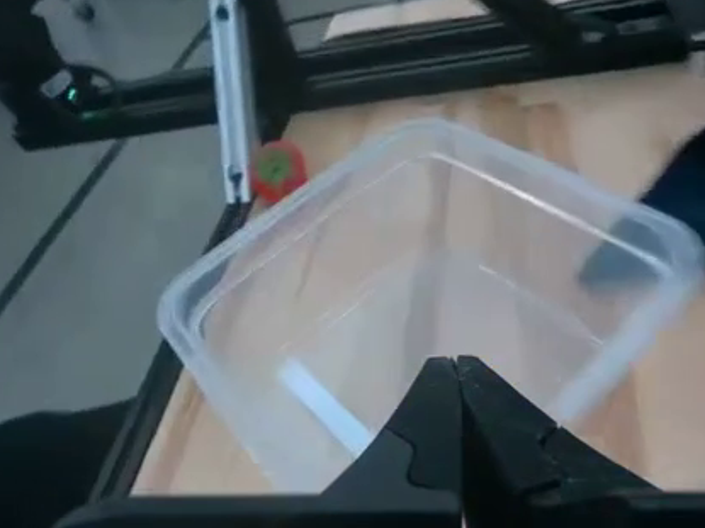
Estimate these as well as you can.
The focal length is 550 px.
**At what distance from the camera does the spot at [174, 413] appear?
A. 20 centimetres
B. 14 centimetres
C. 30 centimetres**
C. 30 centimetres

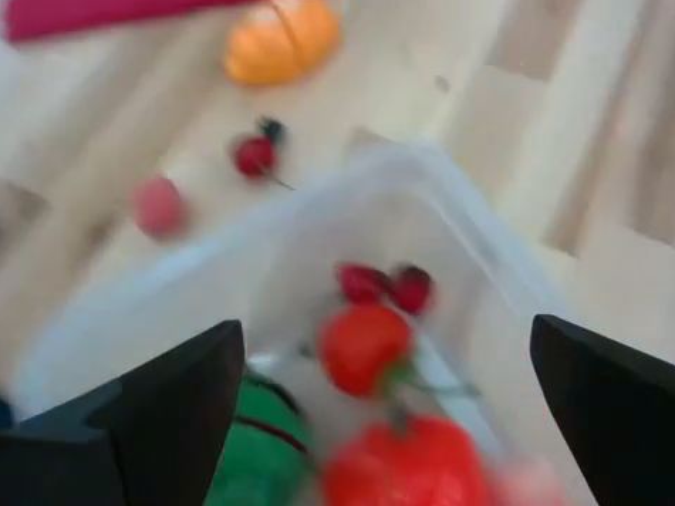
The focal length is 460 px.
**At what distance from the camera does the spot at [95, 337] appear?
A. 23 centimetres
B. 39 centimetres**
A. 23 centimetres

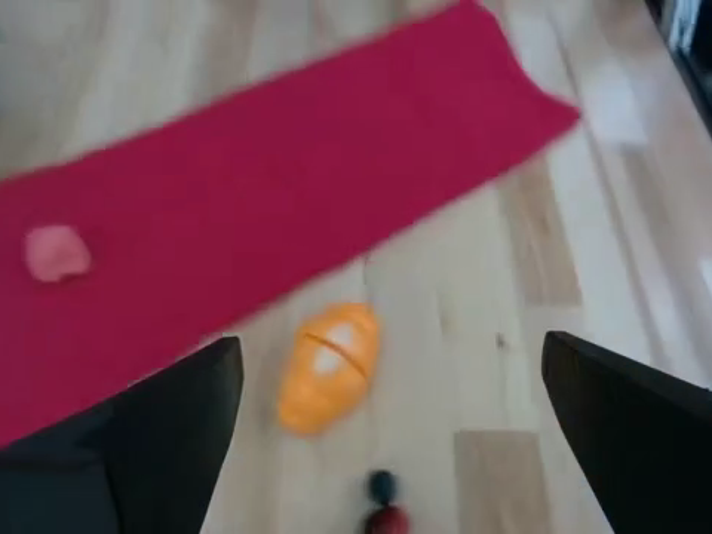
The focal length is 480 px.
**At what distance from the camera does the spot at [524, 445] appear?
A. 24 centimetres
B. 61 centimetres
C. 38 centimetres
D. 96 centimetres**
A. 24 centimetres

